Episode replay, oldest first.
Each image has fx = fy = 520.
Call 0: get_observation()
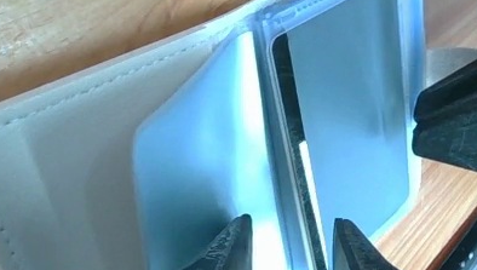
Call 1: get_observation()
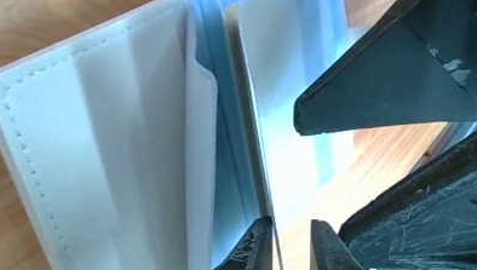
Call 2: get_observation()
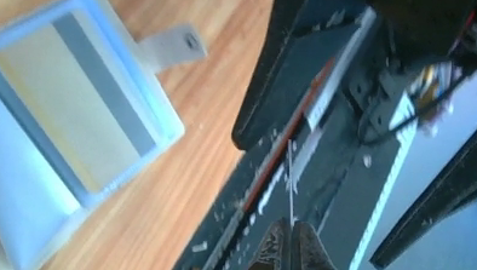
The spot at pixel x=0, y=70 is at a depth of 26.5 cm.
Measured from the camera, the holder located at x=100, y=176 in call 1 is 14.6 cm away.
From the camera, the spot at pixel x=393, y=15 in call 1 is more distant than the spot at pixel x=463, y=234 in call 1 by 3.6 cm.
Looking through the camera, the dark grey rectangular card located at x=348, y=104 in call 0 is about 16.2 cm away.
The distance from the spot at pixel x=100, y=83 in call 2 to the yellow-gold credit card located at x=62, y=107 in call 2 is 2.5 cm.
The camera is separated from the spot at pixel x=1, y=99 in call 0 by 10.3 cm.
